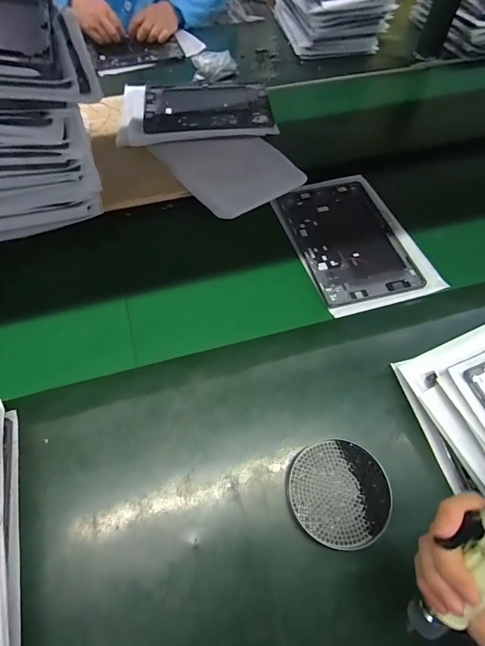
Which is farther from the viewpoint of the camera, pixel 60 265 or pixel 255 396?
pixel 60 265

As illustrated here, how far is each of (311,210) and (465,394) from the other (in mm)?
389

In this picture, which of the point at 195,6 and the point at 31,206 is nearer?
the point at 31,206

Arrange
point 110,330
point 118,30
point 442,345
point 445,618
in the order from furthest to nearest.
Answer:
1. point 118,30
2. point 110,330
3. point 442,345
4. point 445,618

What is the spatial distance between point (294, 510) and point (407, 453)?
0.158m

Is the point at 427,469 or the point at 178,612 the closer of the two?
the point at 178,612

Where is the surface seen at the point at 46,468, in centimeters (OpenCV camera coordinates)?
(-23.1, 17.2, 38.3)

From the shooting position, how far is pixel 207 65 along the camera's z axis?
83.2 cm

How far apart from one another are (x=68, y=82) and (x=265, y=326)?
407 millimetres

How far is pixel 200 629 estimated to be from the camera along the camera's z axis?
1.050 feet

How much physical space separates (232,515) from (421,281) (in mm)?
436

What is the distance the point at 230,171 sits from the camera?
0.657 meters

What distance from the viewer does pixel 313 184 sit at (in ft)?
2.139

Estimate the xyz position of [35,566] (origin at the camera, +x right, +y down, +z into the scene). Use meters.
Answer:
(-0.219, 0.258, 0.337)

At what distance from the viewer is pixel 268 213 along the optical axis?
0.612 metres

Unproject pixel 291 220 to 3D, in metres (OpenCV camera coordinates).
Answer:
(0.084, -0.176, 0.608)

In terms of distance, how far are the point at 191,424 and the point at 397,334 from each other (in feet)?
1.033

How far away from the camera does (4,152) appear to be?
455 millimetres

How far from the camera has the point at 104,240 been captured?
642 mm

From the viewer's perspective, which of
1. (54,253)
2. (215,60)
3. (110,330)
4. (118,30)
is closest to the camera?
(110,330)

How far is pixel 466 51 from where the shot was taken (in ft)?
2.843

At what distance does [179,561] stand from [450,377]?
37.0cm

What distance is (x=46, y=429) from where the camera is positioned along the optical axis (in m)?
0.404
